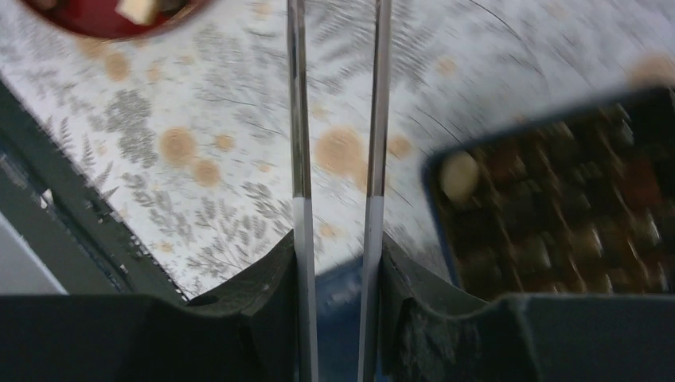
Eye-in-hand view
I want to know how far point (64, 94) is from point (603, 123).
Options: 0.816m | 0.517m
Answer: 0.517m
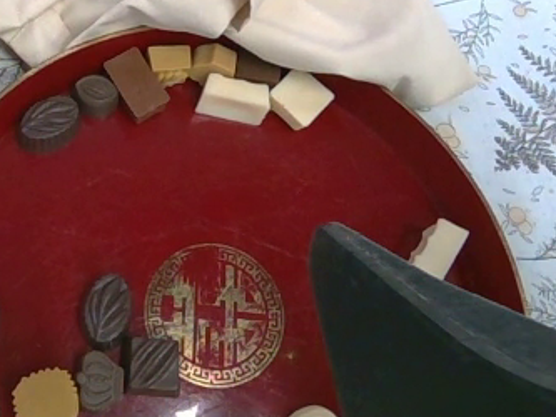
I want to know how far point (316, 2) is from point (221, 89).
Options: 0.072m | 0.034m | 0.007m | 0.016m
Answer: 0.072m
